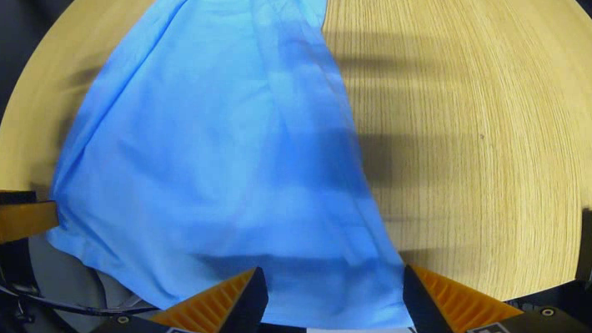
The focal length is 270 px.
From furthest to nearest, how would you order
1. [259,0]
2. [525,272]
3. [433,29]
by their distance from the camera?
[259,0] → [433,29] → [525,272]

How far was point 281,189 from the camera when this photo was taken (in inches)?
6.73

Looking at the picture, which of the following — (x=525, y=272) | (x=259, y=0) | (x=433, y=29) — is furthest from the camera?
(x=259, y=0)

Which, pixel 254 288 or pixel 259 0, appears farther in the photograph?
pixel 259 0

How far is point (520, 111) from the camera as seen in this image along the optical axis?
0.519 ft

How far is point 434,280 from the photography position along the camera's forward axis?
0.116 metres

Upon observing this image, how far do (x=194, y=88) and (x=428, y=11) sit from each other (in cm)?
22.8

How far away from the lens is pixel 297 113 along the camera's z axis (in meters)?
0.177

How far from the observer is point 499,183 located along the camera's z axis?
15.2cm

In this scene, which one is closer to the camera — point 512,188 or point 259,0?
point 512,188

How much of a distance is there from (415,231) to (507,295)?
10.5cm

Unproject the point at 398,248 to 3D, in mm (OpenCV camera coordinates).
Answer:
(66, 61, 158)

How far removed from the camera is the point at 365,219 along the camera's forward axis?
157mm

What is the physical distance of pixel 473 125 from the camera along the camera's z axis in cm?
16.4

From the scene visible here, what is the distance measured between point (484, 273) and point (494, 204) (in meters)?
0.057

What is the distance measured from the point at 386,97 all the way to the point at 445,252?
0.132 meters

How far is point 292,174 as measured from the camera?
0.172m

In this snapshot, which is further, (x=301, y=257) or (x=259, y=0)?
(x=259, y=0)

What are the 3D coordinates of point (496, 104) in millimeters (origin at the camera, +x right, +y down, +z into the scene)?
(157, -56, 164)

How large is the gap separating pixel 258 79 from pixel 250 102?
0.072 ft

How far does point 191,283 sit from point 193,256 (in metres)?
0.023

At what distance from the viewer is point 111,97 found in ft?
0.669

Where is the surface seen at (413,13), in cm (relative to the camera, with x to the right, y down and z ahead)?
(10.6, -16.3, 19.4)
